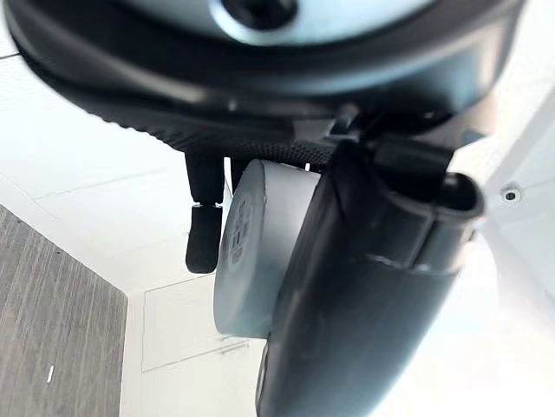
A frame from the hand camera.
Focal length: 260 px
<question>What's the z-distance of the point at (92, 304) from the camera?</question>
<answer>125.6 centimetres</answer>
<question>between the point at (83, 305) and the point at (118, 174) which is further from camera</question>
<answer>The point at (83, 305)</answer>
<question>Would you say the point at (48, 344) sits under 50 centimetres away from the camera? Yes or no?</question>
<answer>No</answer>
